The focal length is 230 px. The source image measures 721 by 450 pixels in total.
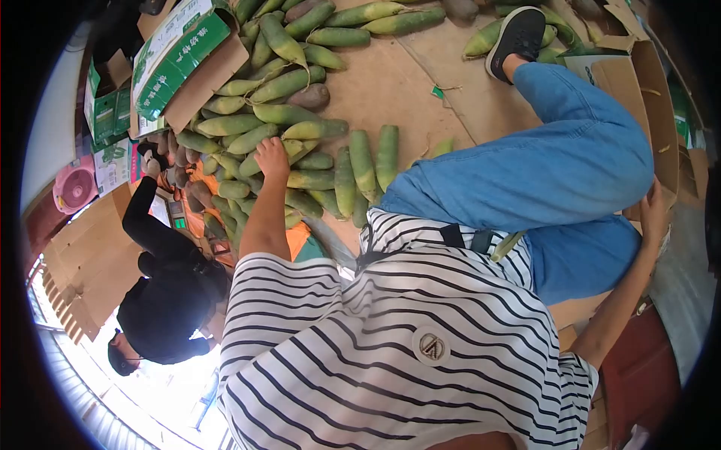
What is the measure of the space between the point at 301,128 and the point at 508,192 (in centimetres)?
50.5

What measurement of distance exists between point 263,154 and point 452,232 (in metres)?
0.46

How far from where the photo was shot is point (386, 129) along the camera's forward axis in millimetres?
563

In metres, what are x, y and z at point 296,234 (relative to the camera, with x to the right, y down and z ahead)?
(-0.300, 0.054, 0.859)

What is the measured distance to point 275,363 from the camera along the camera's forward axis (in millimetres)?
124

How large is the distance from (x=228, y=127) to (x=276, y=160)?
0.774 feet

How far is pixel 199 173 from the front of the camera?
81.9 centimetres

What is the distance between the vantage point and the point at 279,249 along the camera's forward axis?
1.042 feet

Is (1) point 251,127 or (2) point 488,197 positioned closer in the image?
(2) point 488,197

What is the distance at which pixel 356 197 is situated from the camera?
2.182ft

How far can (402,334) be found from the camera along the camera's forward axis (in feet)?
0.49

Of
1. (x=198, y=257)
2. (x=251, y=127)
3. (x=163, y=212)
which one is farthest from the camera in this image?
(x=163, y=212)

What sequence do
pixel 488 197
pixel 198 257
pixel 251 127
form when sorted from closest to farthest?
pixel 488 197
pixel 251 127
pixel 198 257

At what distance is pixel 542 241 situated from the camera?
353 mm

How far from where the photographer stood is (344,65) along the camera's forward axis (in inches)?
20.62

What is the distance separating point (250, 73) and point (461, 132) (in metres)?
0.61

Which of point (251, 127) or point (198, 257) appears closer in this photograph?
point (251, 127)

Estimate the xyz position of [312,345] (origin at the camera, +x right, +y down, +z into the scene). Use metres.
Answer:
(-0.042, 0.088, 0.139)

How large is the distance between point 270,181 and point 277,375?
0.41 metres

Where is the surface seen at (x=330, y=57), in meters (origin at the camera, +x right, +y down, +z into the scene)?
(-0.116, -0.437, 0.503)

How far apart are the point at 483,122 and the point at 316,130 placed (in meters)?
0.45

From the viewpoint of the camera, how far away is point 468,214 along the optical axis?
0.28 m

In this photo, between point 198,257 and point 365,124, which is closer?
point 365,124
